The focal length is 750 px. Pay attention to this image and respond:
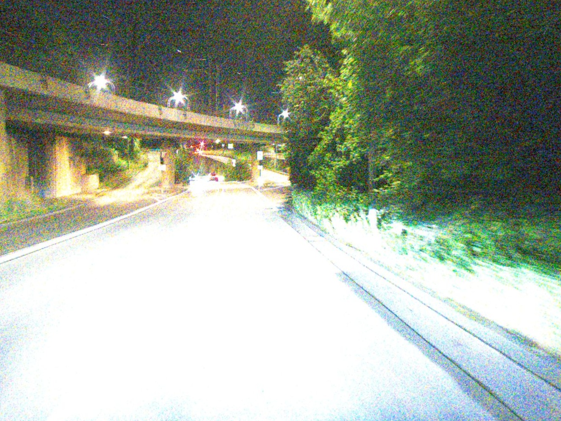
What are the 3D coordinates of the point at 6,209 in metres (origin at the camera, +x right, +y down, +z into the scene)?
(-10.32, -0.02, 27.97)

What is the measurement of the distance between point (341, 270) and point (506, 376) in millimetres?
7489

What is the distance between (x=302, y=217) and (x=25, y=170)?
27540 millimetres

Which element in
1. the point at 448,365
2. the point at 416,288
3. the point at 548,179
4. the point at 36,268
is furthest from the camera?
the point at 36,268

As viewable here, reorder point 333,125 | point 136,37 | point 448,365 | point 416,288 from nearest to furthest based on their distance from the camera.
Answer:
point 448,365 → point 416,288 → point 333,125 → point 136,37

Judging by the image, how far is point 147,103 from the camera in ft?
189

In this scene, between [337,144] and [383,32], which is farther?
[337,144]

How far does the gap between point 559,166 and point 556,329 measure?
5477 mm

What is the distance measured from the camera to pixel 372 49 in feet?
40.3

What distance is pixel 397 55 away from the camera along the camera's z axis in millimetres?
11261

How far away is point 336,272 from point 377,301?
3.22m

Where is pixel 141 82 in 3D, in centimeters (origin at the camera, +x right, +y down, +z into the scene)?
(-1048, -925, 5627)

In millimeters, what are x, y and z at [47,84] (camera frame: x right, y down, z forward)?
(-11788, -6105, 37534)

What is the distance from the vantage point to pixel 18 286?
36.6 ft

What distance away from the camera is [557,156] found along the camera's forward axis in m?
11.5

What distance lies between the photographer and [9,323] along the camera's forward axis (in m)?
8.13

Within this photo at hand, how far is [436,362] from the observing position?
6.67 meters

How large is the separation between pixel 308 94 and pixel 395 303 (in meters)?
19.7

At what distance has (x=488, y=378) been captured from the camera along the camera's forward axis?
20.3 feet

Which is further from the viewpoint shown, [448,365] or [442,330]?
[442,330]

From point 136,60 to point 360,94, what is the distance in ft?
188

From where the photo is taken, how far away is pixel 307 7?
12559 millimetres

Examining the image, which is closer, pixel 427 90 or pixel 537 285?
pixel 537 285
